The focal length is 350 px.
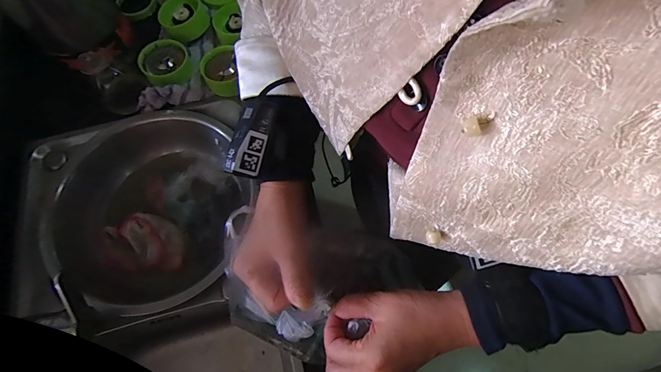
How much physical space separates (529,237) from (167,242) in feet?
1.813

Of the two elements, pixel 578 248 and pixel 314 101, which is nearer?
pixel 578 248

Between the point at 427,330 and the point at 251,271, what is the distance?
0.158 meters

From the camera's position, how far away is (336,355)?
30.6 cm

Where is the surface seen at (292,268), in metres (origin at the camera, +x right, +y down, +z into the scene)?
(-0.034, 0.073, 0.304)

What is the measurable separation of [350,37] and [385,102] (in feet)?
0.149

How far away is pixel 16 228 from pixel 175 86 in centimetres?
32.0

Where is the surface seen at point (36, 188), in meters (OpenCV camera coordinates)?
(-0.467, 0.004, 0.552)

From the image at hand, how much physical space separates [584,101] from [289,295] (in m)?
0.246

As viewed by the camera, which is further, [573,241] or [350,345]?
[350,345]

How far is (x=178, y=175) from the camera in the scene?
63.8cm

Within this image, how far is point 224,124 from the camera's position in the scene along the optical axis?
0.597 metres

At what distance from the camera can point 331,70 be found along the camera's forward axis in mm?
240

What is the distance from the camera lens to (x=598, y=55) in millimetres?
149

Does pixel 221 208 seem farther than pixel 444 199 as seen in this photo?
Yes

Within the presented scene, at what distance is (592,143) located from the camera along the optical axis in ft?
0.539

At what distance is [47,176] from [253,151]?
1.573 ft

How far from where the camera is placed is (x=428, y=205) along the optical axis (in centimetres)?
23.0

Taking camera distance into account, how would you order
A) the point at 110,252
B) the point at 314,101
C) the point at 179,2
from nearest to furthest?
the point at 314,101 < the point at 110,252 < the point at 179,2

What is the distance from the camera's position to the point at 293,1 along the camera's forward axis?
0.230 metres

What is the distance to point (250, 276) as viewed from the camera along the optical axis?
1.016 feet

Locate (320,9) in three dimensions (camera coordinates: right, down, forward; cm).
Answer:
(-0.6, -11.2, 22.1)

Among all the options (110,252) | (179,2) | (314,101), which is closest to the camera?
(314,101)
